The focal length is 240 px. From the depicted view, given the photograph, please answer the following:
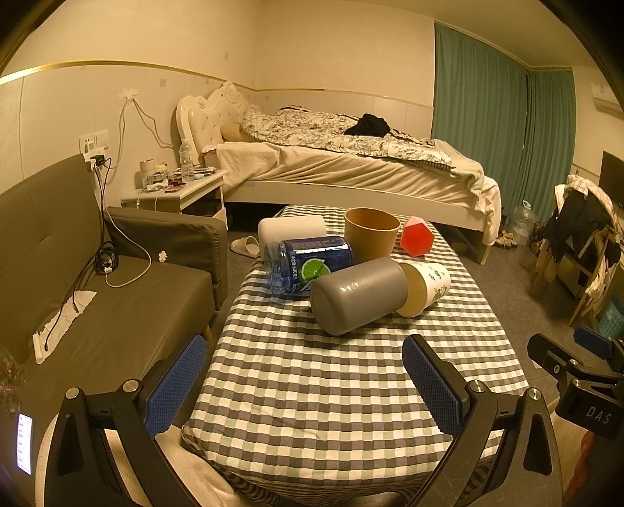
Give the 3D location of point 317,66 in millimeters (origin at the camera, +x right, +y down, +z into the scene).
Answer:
(161, -2270, 1997)

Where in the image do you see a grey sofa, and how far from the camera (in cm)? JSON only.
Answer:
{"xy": [98, 304], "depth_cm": 52.5}

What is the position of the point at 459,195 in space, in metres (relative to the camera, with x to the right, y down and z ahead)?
(0.959, -0.440, 1.196)

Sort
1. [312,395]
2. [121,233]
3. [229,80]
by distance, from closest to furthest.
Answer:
[312,395] → [121,233] → [229,80]

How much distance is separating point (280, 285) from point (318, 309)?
0.063 metres

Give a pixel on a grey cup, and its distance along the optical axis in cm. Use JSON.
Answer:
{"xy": [357, 296], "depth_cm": 24.1}

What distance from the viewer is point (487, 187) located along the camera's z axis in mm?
1124

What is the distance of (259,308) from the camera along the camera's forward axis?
0.298m

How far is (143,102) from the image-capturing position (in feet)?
2.682

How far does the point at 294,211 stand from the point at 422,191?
1036 mm

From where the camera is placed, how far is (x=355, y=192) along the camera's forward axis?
127.7 centimetres

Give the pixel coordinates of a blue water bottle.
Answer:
(306, 263)

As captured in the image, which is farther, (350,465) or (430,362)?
(350,465)

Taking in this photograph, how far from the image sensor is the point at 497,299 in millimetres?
1085

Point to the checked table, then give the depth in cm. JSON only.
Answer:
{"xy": [332, 382], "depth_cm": 21.7}

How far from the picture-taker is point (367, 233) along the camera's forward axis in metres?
0.316

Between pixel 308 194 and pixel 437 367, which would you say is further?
pixel 308 194

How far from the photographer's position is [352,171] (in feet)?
4.103

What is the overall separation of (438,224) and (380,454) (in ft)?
6.378

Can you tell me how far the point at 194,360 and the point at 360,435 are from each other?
0.534 feet

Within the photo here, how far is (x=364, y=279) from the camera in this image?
253mm

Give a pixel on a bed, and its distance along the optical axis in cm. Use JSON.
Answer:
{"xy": [351, 164], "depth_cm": 123.3}

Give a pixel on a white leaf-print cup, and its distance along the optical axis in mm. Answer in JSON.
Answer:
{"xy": [425, 283], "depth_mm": 256}
